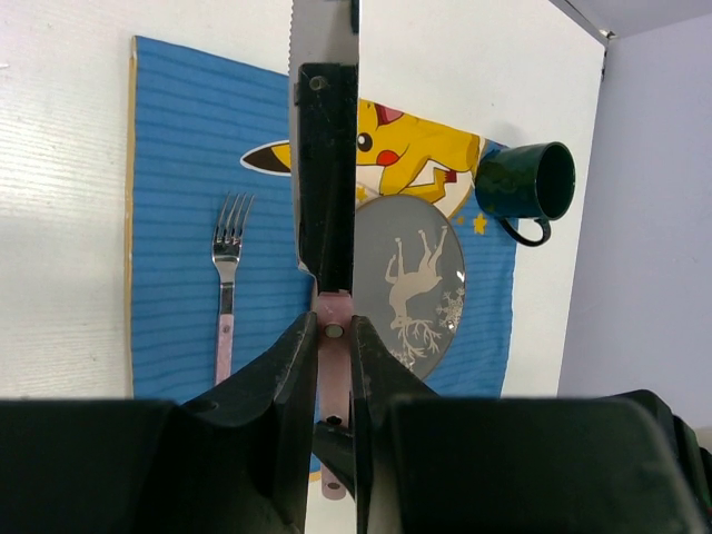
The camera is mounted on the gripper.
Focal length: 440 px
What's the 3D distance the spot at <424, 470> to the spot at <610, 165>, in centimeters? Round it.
Just about 85cm.
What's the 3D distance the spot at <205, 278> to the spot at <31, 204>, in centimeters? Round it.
Just about 12cm.
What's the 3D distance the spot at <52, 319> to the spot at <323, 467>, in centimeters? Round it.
Just about 22cm.
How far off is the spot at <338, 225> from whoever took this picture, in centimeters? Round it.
The spot at <338, 225> sits about 12cm away.
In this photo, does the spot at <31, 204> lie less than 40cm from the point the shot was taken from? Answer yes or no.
Yes.
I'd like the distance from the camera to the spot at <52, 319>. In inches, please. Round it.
11in or so.
